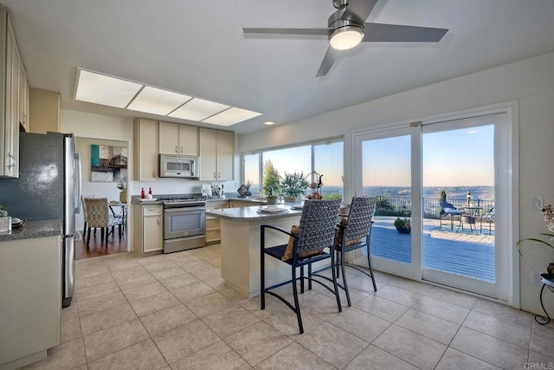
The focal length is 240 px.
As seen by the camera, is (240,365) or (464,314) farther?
(464,314)

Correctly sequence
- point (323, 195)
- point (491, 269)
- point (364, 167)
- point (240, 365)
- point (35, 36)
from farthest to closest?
point (323, 195), point (364, 167), point (491, 269), point (35, 36), point (240, 365)

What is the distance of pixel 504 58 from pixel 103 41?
354cm

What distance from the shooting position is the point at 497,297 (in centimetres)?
250

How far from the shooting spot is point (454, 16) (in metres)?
1.69

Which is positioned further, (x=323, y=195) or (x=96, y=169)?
(x=96, y=169)

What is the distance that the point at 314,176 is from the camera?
445 centimetres

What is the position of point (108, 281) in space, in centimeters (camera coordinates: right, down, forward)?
(-211, 120, 306)

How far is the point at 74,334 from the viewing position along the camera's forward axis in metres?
1.97

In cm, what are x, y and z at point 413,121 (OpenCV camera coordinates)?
(169, -78, 303)

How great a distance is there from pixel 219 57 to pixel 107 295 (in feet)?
9.00

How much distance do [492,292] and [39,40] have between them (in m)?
4.80

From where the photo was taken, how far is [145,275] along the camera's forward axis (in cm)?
328

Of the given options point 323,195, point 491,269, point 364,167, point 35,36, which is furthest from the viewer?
point 323,195

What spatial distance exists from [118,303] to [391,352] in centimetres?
254

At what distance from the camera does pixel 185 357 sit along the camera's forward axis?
171 centimetres

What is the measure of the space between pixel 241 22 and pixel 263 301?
238cm

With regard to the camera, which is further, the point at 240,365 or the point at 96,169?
the point at 96,169

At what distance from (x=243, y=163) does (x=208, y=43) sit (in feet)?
13.2

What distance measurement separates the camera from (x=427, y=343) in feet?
6.05

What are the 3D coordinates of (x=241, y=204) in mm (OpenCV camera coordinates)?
(-720, 391, 5027)

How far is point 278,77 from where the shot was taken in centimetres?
273

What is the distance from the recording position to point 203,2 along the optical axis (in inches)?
61.7
